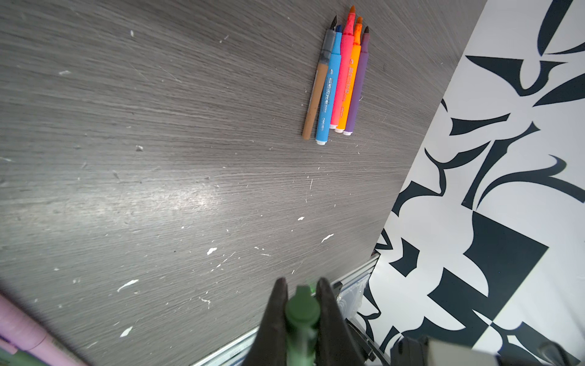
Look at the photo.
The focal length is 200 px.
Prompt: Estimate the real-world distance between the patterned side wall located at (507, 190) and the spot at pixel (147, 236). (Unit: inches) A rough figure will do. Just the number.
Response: 26

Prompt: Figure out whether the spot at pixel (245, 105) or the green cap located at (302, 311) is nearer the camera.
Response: green cap located at (302, 311)

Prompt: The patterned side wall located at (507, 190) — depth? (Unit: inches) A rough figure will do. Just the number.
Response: 18

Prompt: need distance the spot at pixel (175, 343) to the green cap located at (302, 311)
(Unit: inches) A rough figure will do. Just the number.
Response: 11

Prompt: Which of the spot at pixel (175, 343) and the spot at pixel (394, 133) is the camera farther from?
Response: spot at pixel (394, 133)

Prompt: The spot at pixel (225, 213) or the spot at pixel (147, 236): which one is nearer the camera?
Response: spot at pixel (147, 236)

